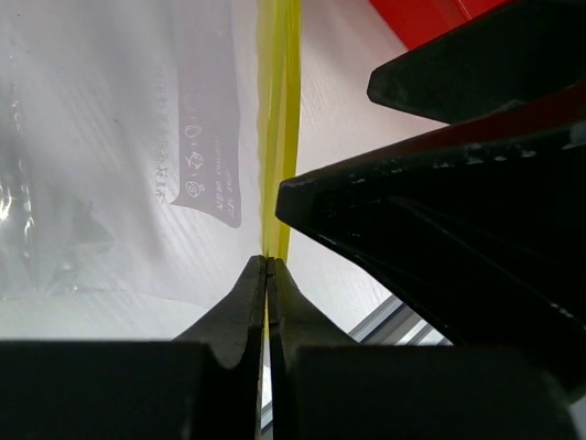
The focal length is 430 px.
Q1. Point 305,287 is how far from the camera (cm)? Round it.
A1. 30 centimeters

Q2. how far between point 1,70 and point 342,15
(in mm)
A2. 186 millimeters

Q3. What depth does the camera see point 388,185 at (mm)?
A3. 98 millimeters

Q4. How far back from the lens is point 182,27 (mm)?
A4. 212 millimeters

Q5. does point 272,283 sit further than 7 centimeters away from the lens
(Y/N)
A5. Y

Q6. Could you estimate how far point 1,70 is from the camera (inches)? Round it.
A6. 7 inches

